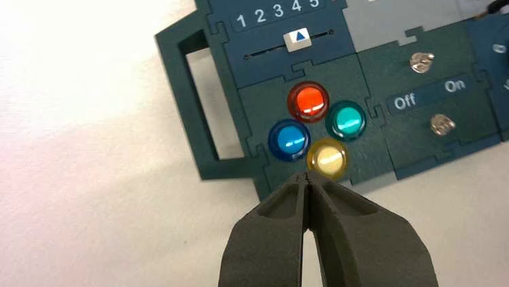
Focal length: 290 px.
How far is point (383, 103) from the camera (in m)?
0.229
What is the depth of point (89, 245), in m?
0.293
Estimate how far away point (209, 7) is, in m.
0.218
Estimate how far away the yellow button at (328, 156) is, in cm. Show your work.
True size ≈ 3.1 cm
Edges: (310, 149), (347, 165)
Apparent size = sqrt((347 - 310)^2 + (165 - 149)^2) = 40 px
Depth = focal length * true size / apparent size = 290 * 3.1 / 40 = 22.5 cm
